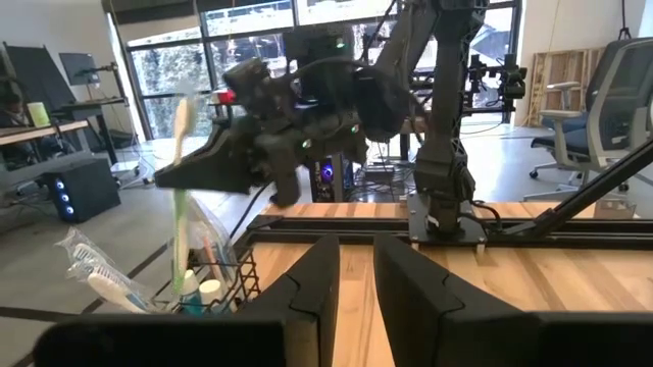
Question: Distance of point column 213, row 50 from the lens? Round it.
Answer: Point column 213, row 50 sits about 181 in away.

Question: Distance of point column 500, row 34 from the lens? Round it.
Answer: Point column 500, row 34 sits about 143 in away.

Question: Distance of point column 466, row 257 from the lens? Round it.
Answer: Point column 466, row 257 sits about 21 in away.

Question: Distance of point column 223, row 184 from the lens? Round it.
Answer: Point column 223, row 184 sits about 12 in away.

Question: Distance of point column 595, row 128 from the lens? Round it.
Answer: Point column 595, row 128 sits about 72 in away.

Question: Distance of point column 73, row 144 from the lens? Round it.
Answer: Point column 73, row 144 sits about 136 in away.

